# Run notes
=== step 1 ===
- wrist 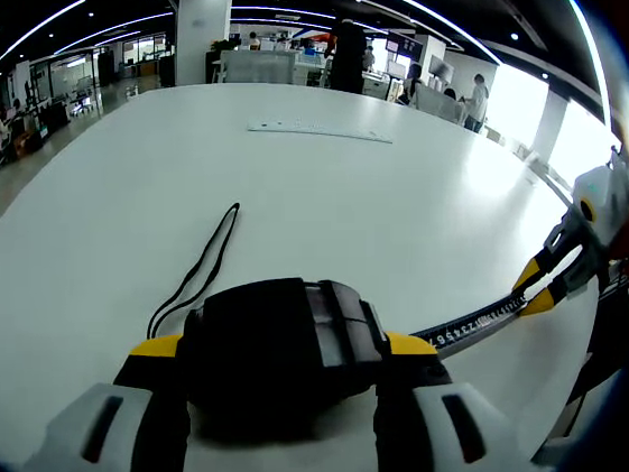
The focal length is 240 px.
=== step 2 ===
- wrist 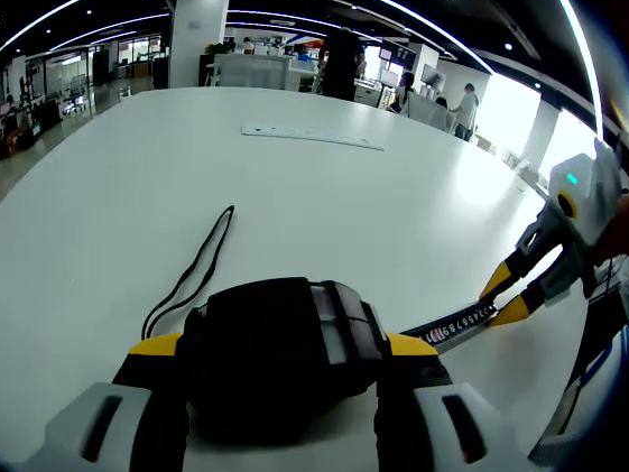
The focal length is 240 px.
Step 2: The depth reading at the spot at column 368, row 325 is 0.078 m.
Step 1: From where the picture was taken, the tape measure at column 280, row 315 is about 0.067 m away.
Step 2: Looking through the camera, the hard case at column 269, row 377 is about 0.057 m away.
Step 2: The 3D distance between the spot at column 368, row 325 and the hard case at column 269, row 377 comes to 0.038 m.
